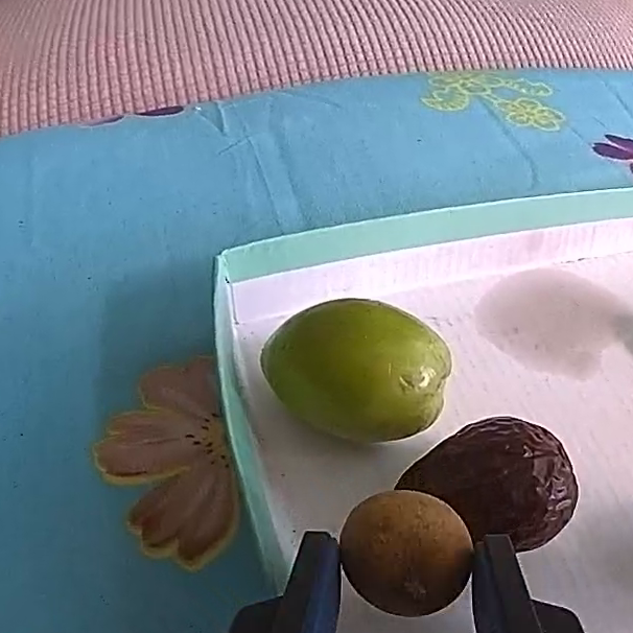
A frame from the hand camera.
width check, the large green fruit near <361, 369> vs 2.7 cm: is it wider
Yes
Which of these is closer to the viewer: the shallow white tray near <582, 312> or the small round brown fruit near <407, 553>?
small round brown fruit
